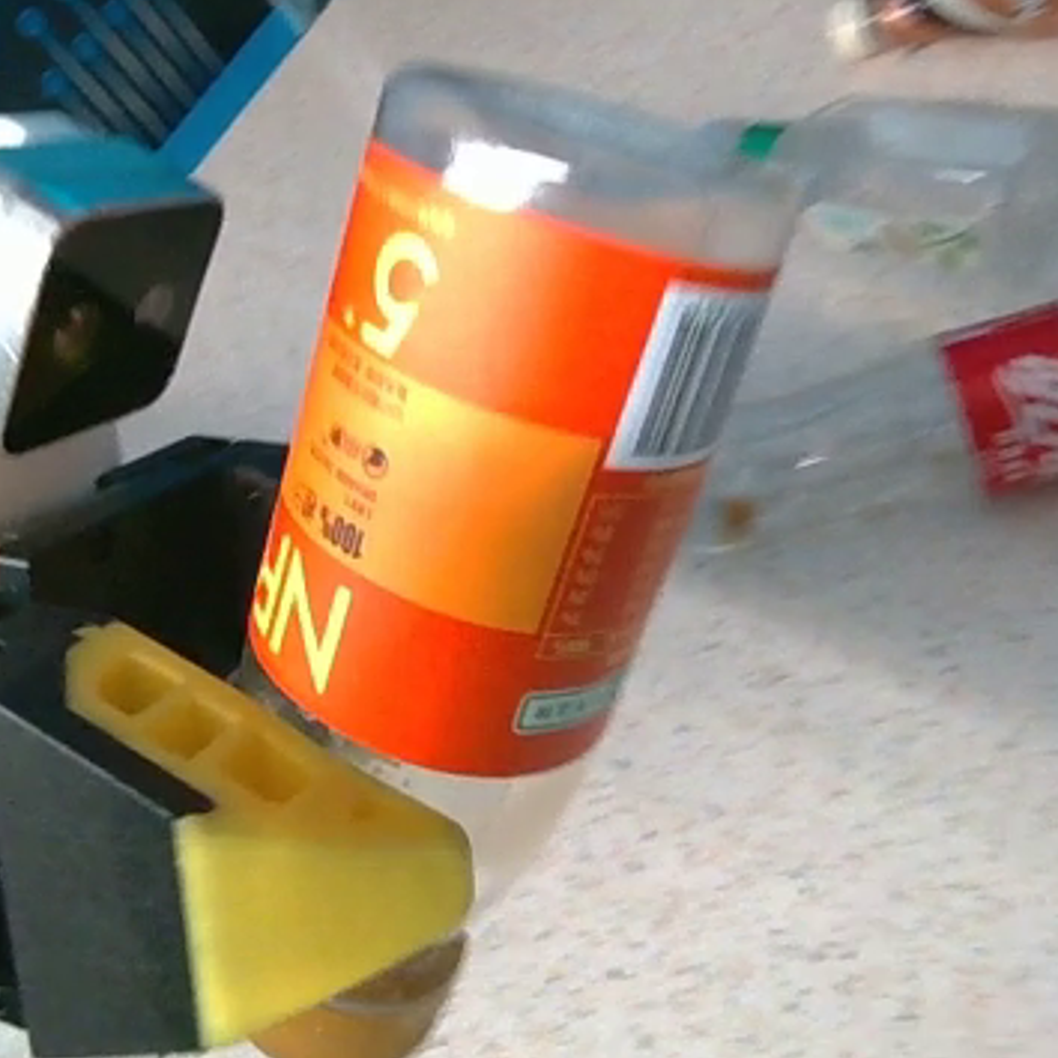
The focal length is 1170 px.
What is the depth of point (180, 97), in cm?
92.4
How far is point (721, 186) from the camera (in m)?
0.14
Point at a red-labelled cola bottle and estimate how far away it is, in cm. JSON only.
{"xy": [1026, 407], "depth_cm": 40.0}
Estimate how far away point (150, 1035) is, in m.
0.16
